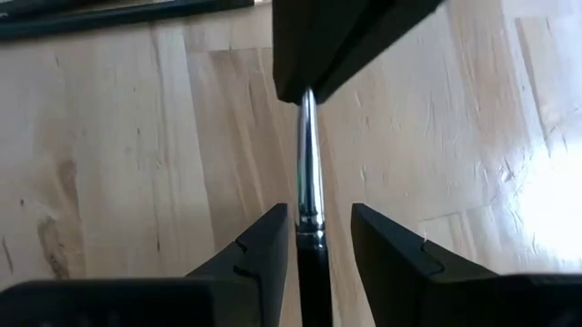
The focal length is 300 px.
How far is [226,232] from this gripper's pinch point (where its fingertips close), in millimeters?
38

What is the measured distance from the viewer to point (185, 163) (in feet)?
0.372

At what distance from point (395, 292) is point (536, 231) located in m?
0.123

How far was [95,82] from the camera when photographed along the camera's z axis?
0.110m

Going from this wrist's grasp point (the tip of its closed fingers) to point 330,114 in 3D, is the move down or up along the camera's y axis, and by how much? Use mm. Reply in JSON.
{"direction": "up", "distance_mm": 40}

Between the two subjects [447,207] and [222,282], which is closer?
[222,282]

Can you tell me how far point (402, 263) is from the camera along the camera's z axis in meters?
0.067

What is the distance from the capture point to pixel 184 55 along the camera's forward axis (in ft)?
0.390

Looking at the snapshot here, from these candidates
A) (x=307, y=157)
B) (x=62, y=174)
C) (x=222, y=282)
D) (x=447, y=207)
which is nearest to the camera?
(x=222, y=282)

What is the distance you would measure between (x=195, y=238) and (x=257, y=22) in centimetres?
9.4

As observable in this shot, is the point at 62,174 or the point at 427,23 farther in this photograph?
the point at 427,23

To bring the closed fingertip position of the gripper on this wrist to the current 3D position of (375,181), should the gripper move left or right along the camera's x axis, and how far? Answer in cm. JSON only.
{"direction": "right", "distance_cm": 2.4}

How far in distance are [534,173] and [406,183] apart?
0.248 feet

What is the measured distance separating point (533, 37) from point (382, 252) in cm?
17.0

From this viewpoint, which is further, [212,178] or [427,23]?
[427,23]

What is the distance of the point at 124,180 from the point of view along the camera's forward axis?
10.8 cm

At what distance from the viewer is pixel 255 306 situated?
54 mm

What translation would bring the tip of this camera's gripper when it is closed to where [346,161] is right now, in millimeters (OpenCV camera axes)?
(11, -19, 20)

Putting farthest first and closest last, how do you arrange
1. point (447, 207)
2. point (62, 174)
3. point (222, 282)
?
point (447, 207), point (62, 174), point (222, 282)

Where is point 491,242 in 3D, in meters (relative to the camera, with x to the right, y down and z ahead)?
(0.093, 0.038, 0.140)

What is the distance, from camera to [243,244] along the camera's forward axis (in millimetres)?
71

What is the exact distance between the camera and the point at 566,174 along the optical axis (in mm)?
156

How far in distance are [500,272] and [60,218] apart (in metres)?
0.185

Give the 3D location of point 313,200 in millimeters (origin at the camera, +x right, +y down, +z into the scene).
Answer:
(4, 9, 74)

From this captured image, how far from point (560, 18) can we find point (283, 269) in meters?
0.214

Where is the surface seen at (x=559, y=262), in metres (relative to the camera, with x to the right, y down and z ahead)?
(0.132, 0.050, 0.147)

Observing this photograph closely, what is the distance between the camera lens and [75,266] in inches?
3.95
